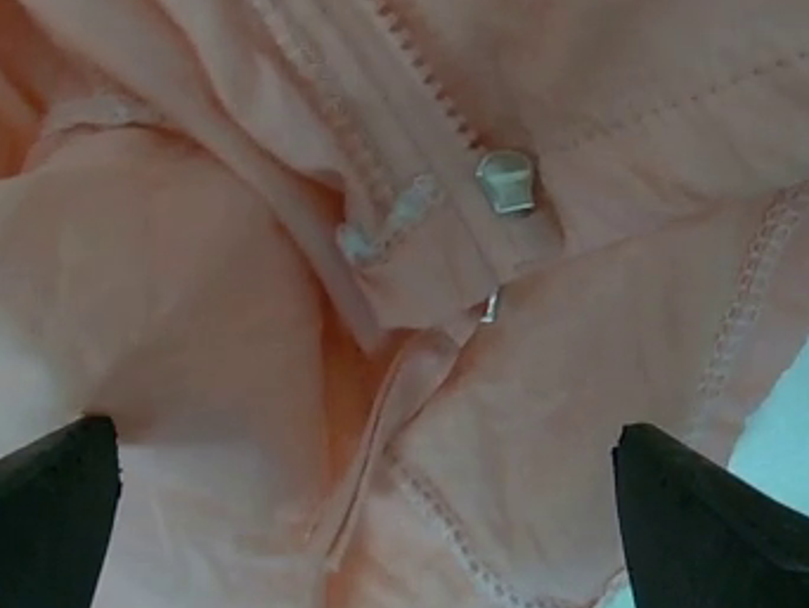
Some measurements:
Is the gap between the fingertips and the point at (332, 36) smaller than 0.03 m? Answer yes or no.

no

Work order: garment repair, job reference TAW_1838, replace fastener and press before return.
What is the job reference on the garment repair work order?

TAW_1838

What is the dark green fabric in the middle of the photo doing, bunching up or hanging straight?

The fabric is pinkish-peach, not dark green; it's bunched up.

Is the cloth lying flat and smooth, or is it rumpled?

The cloth is rumpled, with loose folds.

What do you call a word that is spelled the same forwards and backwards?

A word that reads the same in both directions is called a palindrome.

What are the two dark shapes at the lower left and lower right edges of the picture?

The gripper's fingers

